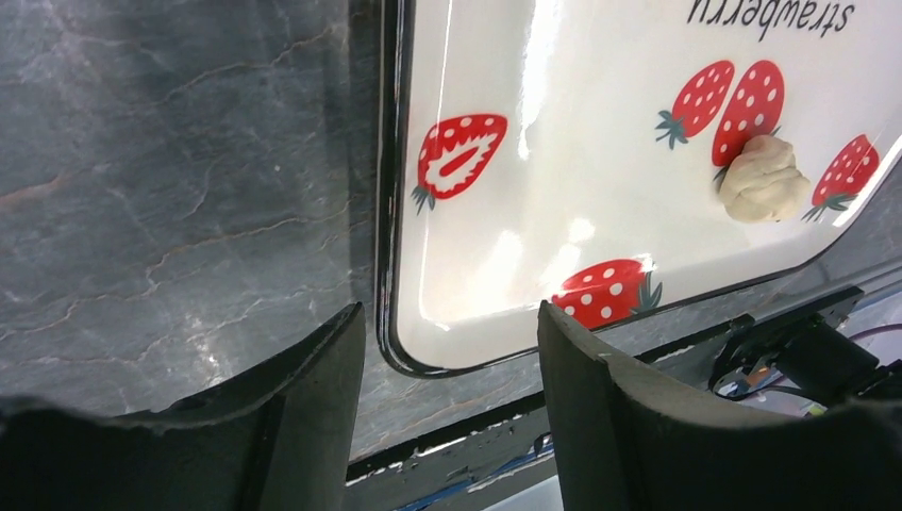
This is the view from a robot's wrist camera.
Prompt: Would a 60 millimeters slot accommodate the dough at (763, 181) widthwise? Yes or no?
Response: yes

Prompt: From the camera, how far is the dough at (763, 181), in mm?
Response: The distance between the lens and the dough at (763, 181) is 224 millimeters.

